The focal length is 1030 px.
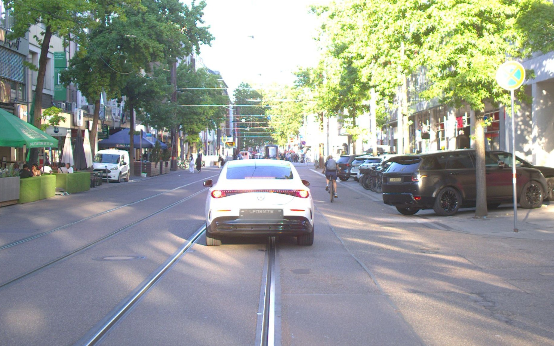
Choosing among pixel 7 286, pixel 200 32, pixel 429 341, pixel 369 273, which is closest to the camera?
pixel 429 341

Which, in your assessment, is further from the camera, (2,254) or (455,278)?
(2,254)

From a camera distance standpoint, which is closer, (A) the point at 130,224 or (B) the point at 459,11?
(A) the point at 130,224

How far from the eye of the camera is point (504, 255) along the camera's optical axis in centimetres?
1611

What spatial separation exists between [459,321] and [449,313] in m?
0.42

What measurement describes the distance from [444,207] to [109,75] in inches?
1198

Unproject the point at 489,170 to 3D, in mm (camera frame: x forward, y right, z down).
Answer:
(26308, 5418, -59)

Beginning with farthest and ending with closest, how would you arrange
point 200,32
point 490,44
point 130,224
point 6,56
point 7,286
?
1. point 200,32
2. point 6,56
3. point 490,44
4. point 130,224
5. point 7,286

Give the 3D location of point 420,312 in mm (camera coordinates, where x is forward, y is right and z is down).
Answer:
(10193, 1422, 1375)

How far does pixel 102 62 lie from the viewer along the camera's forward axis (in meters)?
53.1

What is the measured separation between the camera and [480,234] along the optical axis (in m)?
21.1

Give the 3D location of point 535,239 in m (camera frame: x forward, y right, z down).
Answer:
(19.79, 4.96, 1.26)

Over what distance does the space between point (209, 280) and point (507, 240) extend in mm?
8170

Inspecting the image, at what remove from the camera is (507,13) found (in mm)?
24453

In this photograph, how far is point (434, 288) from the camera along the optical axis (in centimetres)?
1202

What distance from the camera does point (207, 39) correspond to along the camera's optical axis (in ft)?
185

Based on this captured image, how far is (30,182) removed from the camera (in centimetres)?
3500

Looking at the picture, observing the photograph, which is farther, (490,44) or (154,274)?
(490,44)

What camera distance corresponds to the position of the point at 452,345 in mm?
8447

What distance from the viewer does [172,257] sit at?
15.7 meters

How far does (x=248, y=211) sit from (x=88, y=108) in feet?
156

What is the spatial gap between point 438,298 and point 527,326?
6.31 ft

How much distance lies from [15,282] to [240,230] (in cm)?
448
